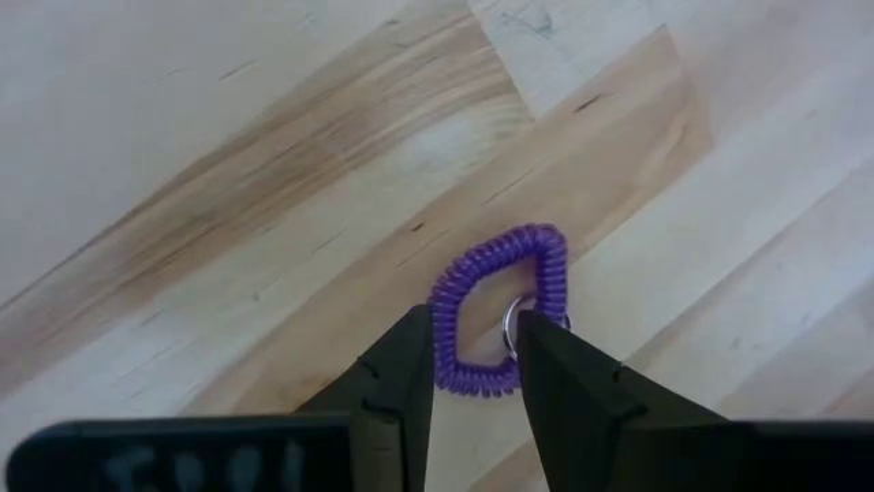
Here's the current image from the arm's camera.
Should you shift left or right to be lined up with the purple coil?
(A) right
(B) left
A
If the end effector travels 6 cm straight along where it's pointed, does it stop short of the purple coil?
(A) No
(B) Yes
A
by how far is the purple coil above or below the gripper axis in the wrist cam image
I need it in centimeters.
Up 1.5 cm.
